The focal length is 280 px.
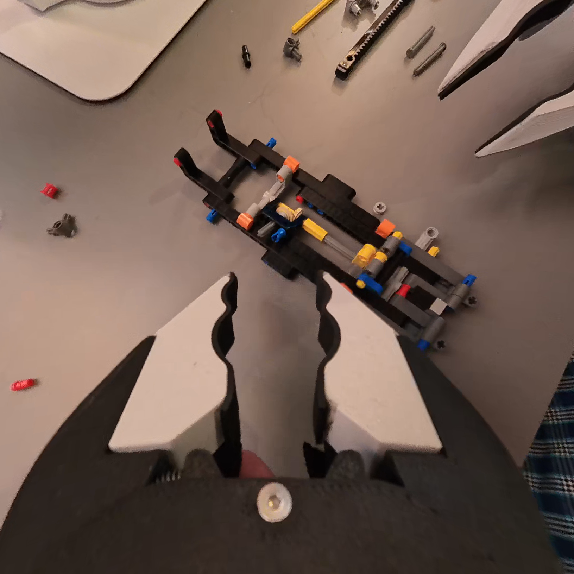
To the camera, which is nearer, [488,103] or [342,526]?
[342,526]

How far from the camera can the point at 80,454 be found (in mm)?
56

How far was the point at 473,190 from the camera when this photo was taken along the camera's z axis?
8.04 inches

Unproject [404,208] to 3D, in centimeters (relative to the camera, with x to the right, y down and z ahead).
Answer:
(8.0, -5.2, 20.0)

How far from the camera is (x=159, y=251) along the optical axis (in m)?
0.189

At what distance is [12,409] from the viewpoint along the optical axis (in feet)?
0.526

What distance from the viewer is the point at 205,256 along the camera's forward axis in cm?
18.9

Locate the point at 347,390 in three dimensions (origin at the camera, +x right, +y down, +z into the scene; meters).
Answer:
(0.016, 0.027, 0.073)

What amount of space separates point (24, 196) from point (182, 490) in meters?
0.245

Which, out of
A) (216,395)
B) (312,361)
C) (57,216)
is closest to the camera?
(216,395)

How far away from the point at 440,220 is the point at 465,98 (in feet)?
0.330

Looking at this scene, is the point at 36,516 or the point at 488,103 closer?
the point at 36,516

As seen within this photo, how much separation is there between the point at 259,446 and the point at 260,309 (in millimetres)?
81

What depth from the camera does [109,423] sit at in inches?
2.45

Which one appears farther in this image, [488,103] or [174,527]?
[488,103]

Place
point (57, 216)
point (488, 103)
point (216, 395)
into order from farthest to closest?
point (488, 103) > point (57, 216) > point (216, 395)

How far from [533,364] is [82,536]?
224 millimetres

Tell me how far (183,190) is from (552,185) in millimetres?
253

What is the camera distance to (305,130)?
21.5 centimetres

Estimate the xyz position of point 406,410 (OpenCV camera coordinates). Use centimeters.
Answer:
(2.9, 3.0, 6.8)

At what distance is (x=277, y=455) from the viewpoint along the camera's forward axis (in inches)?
6.20

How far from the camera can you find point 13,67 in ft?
0.740

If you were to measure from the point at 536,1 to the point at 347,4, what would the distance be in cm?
16.1
